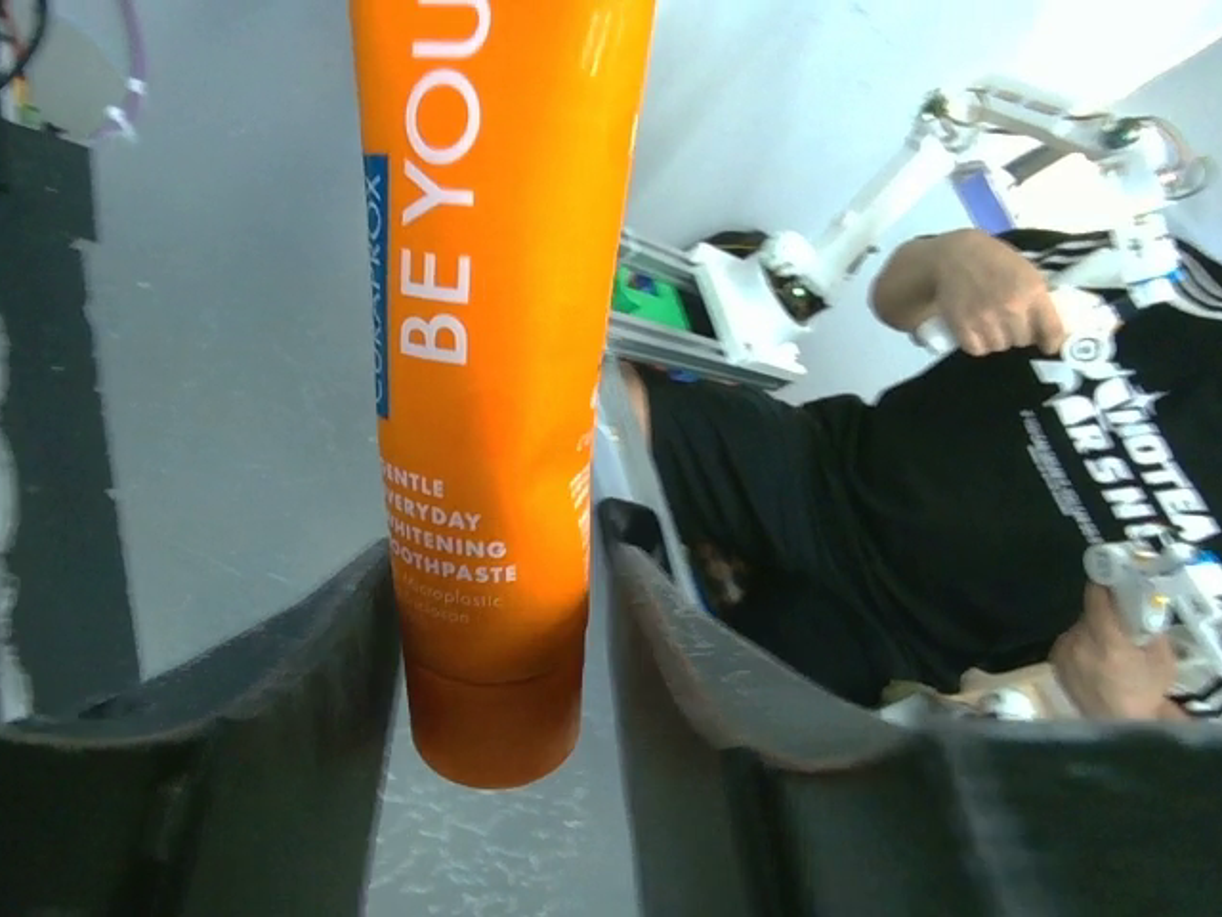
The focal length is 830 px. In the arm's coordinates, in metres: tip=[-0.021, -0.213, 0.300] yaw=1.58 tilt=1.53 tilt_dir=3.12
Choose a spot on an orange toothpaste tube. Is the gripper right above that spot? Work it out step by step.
Orange toothpaste tube: at (501, 81)
Going straight down, the gripper lands at: (42, 822)
Offset right in the image ≈ -0.056 m (measured parallel to the ground, though from here the point appears right of the landing spot)
Offset up in the image ≈ 0.011 m
Image right, in the arm's axes = (cos(yaw), sin(yaw)) = (cos(1.58), sin(1.58)) = (-0.009, 1.000)
Image up, in the arm's axes = (-sin(yaw), cos(yaw)) = (-1.000, -0.009)
Move = offset right · image right + offset up · image up = -0.056 · (-0.009, 1.000) + 0.011 · (-1.000, -0.009) = (-0.010, -0.056) m
New position = tip + move = (-0.021, -0.213) + (-0.010, -0.056) = (-0.031, -0.269) m
Length of the move = √((-0.010)² + (-0.056)²) = 0.057 m
Lined up (within 0.02 m)? 0.057 ≥ 0.02, so no
